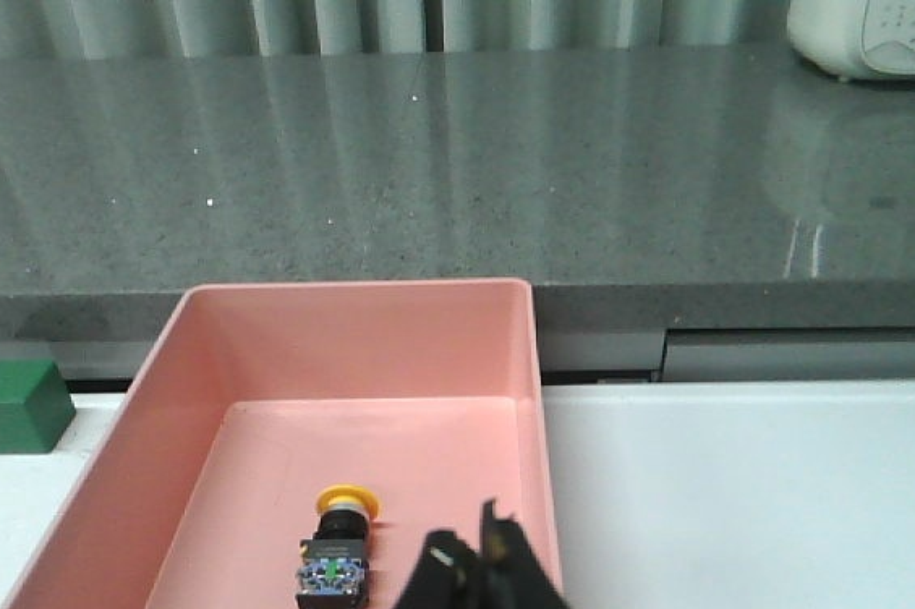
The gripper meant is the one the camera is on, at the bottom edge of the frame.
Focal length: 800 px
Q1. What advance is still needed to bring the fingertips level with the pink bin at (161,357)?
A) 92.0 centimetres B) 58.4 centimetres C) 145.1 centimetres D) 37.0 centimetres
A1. D)

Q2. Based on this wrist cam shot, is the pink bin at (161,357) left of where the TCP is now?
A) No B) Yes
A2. B)

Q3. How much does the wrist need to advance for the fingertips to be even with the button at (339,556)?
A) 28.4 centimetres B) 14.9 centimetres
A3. A)

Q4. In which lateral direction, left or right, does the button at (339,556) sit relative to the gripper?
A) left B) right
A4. A)

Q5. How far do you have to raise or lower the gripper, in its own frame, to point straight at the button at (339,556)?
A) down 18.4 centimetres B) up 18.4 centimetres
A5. A)

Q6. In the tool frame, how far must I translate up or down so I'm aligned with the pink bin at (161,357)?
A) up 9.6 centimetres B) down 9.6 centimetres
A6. B)

